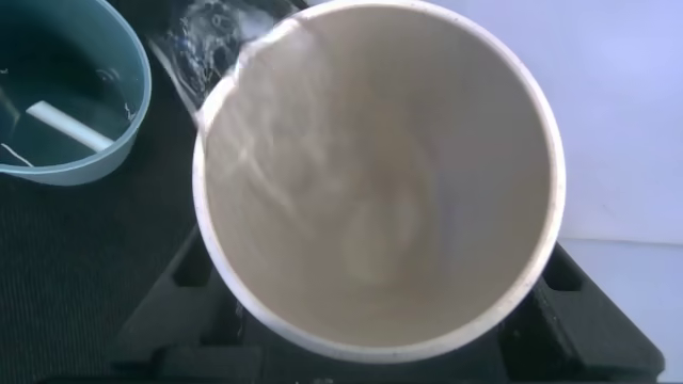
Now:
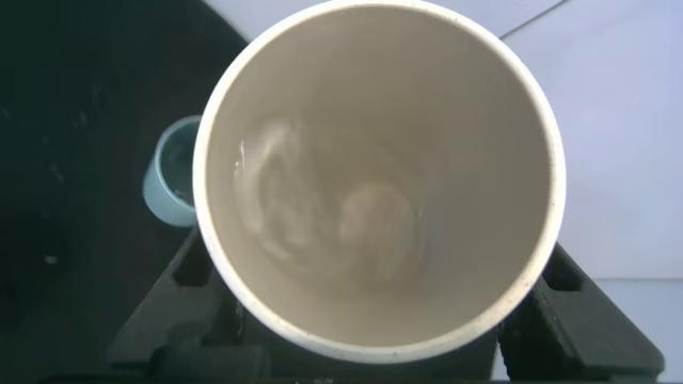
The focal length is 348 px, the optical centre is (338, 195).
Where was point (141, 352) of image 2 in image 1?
on the gripper
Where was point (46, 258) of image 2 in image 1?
out of view
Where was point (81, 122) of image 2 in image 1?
out of view
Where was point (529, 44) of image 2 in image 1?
out of view
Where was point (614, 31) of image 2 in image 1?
out of view
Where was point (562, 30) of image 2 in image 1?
out of view
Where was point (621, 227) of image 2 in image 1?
out of view
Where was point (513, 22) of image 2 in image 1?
out of view
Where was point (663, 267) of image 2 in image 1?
out of view
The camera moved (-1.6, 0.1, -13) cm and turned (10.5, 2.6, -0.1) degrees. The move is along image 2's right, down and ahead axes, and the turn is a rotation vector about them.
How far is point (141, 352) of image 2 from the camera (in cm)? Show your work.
Match in image 1: it moves with the camera, so can't triangulate
Depth by eye ~ 6.3 cm
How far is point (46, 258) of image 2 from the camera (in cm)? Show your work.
Match in image 1: out of view, so can't triangulate
Depth by eye ~ 26.2 cm
